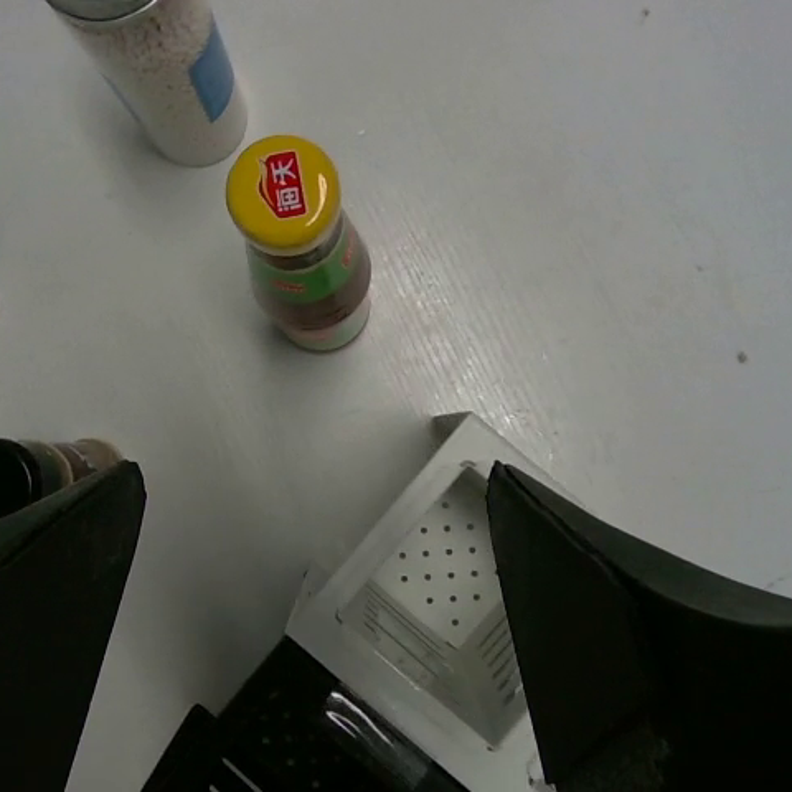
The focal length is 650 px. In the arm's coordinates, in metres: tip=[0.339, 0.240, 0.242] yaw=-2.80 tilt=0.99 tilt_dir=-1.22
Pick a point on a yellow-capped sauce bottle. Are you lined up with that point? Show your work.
Yellow-capped sauce bottle: pixel (306, 254)
Spot straight below the gripper: (334, 473)
Gap right in the picture: about -0.005 m
Gap up in the picture: about 0.067 m
Picture right, in the arm's axes = (cos(yaw), sin(yaw)) = (cos(-2.80), sin(-2.80)) = (-0.942, -0.335)
Picture up, in the arm's axes = (-sin(yaw), cos(yaw)) = (0.335, -0.942)
Move = gap right * picture right + gap up * picture up = -0.005 * (-0.942, -0.335) + 0.067 * (0.335, -0.942) = (0.027, -0.061) m
New position = tip + move = (0.339, 0.240) + (0.027, -0.061) = (0.366, 0.179) m
Distance to move = sqrt(0.027^2 + (-0.061)^2) = 0.067 m
Lined up (within 0.02 m)? 0.067 >= 0.02, so no
